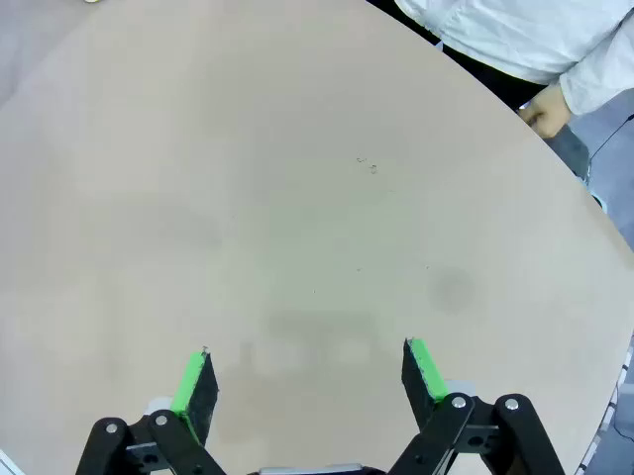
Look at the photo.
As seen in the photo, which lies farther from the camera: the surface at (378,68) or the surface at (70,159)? The surface at (378,68).
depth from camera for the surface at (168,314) Around 9.6 inches.
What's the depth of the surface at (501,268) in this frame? Around 12.0 inches.
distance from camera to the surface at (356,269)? Around 10.9 inches.
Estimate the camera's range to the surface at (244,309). Around 10.1 inches.
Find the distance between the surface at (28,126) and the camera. Around 9.6 inches.
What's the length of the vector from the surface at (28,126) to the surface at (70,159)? Around 2.9 inches.
